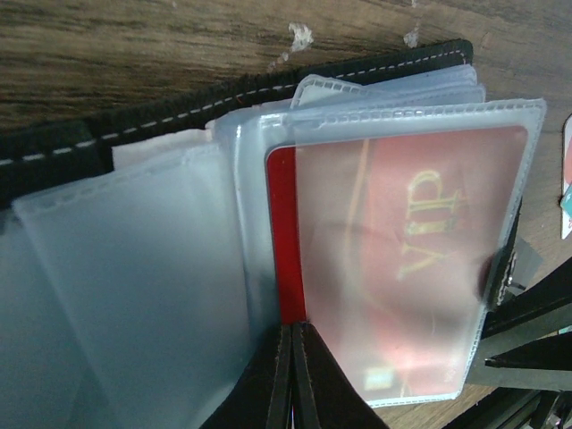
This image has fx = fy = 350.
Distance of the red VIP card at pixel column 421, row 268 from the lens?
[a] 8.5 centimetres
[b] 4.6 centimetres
a
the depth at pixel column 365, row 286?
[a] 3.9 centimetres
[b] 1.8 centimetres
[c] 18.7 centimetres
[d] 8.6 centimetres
d
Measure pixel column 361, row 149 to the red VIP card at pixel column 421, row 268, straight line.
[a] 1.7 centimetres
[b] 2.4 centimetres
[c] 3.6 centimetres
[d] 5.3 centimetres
c
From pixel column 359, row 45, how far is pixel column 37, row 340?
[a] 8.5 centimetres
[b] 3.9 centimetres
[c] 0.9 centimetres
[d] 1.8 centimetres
a
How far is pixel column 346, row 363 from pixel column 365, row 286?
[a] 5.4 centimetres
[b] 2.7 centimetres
b
